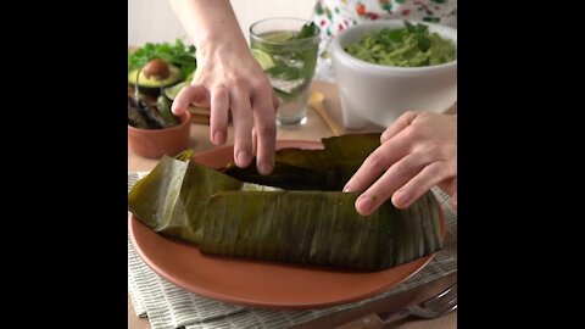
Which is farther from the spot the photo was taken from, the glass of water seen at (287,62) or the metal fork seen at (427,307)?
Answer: glass of water
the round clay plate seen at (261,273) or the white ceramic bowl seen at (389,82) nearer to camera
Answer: round clay plate
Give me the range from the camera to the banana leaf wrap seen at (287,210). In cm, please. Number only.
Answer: 95.7
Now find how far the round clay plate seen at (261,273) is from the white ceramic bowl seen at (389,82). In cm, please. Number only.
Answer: 34.7
